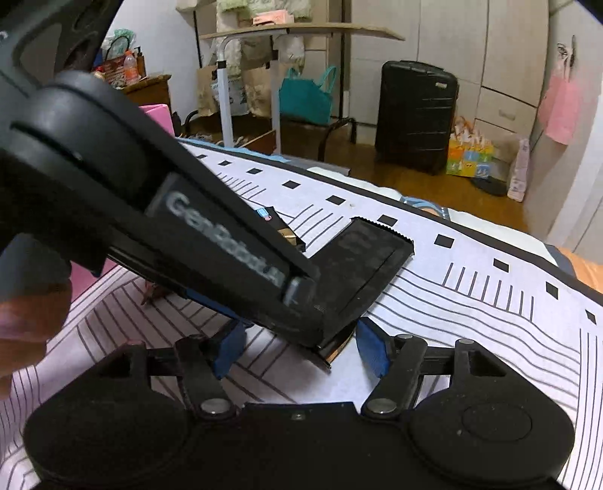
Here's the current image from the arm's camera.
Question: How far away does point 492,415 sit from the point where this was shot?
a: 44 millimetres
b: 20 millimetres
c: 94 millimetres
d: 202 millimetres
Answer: a: 44 millimetres

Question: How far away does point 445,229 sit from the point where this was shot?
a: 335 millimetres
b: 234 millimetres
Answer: b: 234 millimetres

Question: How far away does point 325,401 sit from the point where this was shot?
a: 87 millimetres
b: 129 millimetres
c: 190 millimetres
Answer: b: 129 millimetres

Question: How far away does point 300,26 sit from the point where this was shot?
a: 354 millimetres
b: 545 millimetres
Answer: b: 545 millimetres

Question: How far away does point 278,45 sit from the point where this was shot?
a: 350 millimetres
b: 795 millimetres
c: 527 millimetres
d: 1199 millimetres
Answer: d: 1199 millimetres

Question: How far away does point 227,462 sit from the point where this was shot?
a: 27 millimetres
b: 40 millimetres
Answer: b: 40 millimetres

